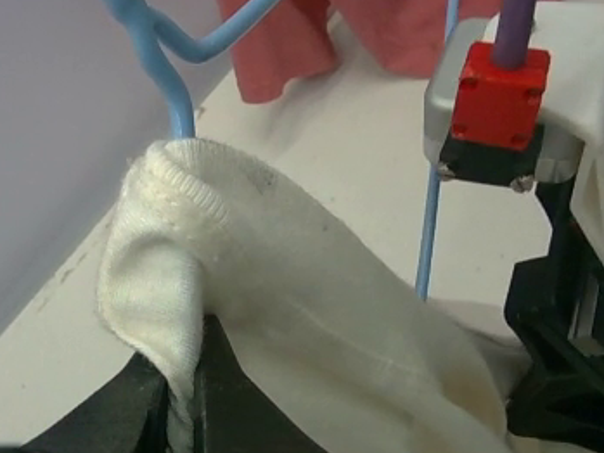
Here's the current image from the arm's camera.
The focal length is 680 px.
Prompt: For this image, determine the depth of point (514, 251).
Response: 21.8 in

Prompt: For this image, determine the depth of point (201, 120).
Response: 29.5 in

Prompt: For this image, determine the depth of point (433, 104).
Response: 7.1 in

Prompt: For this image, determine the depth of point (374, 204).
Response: 24.3 in

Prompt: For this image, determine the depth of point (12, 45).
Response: 23.5 in

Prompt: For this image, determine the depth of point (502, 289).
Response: 21.3 in

